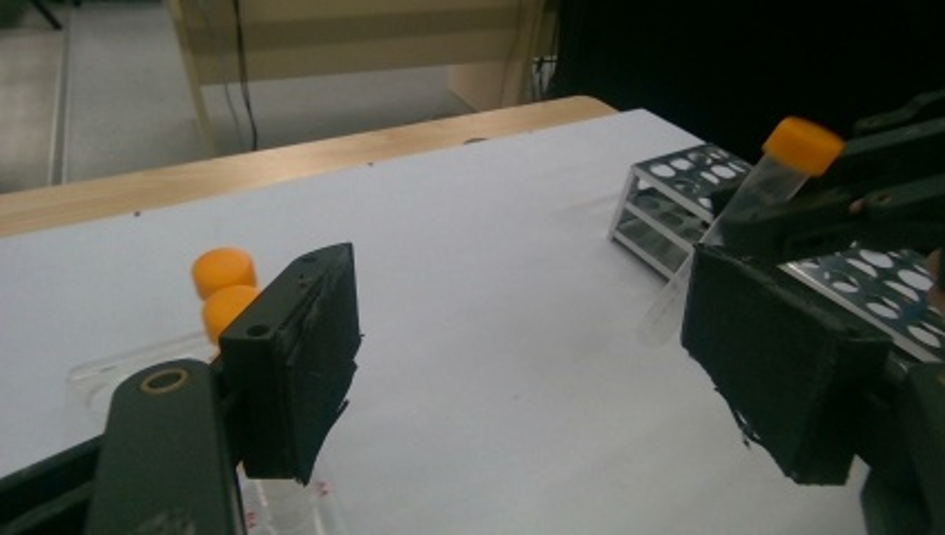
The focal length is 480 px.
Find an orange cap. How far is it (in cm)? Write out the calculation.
Location: (801, 143)
Edge pixels: (775, 131), (833, 160)
Apparent size = √((833 − 775)² + (160 − 131)²) = 65 px
Physical size ≈ 2.0 cm
Depth = focal length × physical size / apparent size = 480 × 2.0 / 65 = 14.8 cm
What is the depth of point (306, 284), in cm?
8.2
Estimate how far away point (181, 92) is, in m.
2.111
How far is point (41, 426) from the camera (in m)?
0.243
